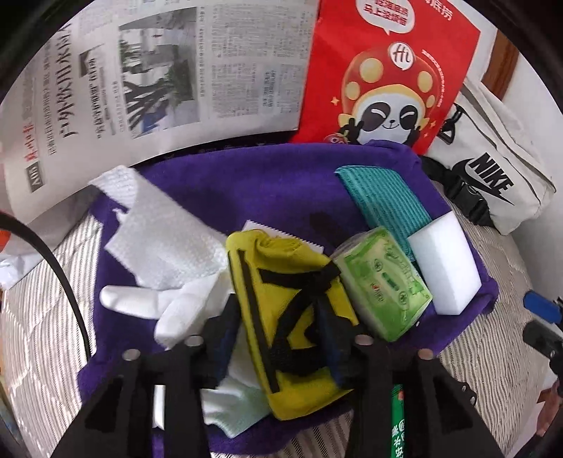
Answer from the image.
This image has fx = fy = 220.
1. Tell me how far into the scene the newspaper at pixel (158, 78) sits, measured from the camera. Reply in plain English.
The distance from the camera to the newspaper at pixel (158, 78) is 0.107 meters.
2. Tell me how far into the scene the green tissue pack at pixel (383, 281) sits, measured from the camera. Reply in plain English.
The distance from the camera to the green tissue pack at pixel (383, 281) is 0.138 meters.
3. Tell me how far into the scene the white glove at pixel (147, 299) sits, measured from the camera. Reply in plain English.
The distance from the camera to the white glove at pixel (147, 299) is 0.109 meters.
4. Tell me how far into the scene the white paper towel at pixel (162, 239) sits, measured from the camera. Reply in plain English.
The distance from the camera to the white paper towel at pixel (162, 239) is 0.099 meters.
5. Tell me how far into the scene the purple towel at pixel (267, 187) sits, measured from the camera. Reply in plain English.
The distance from the camera to the purple towel at pixel (267, 187) is 0.196 meters.
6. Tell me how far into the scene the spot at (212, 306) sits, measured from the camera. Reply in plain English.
The distance from the camera to the spot at (212, 306) is 0.107 meters.
